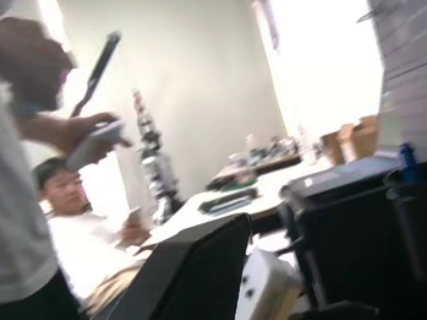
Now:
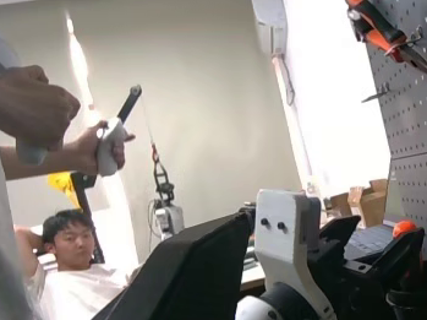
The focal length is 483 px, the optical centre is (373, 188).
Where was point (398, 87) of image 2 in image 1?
[391, 5]
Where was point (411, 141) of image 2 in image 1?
[405, 57]
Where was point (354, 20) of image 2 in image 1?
out of view
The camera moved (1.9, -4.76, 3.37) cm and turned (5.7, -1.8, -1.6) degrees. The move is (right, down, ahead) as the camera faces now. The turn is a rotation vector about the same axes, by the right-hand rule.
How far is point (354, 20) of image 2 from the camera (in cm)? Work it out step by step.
Match in image 1: out of view, so can't triangulate
Depth by eye ≈ 54.5 cm
